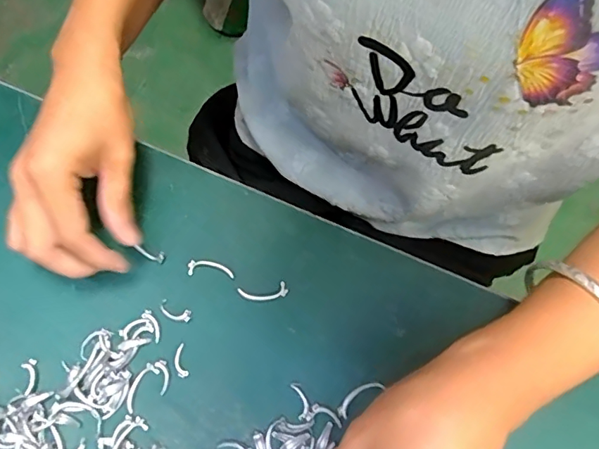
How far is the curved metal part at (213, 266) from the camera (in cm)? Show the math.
Edge pixels: (187, 268), (233, 272)
Real span ≈ 3.0 cm
Apparent span = sqrt((233 - 187)^2 + (272 - 268)^2) = 46 px
Focal length ≈ 480 px
Depth = focal length * real span / apparent span = 480 * 3.0 / 46 = 31.3 cm
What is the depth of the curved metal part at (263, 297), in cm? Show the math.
Edge pixels: (238, 295), (288, 288)
Real span ≈ 3.2 cm
Apparent span = sqrt((288 - 238)^2 + (295 - 288)^2) = 50 px
Depth = focal length * real span / apparent span = 480 * 3.2 / 50 = 30.7 cm
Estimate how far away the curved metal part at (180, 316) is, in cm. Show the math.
Edge pixels: (160, 307), (190, 319)
Real span ≈ 2.0 cm
Apparent span = sqrt((190 - 160)^2 + (319 - 307)^2) = 32 px
Depth = focal length * real span / apparent span = 480 * 2.0 / 32 = 30.0 cm
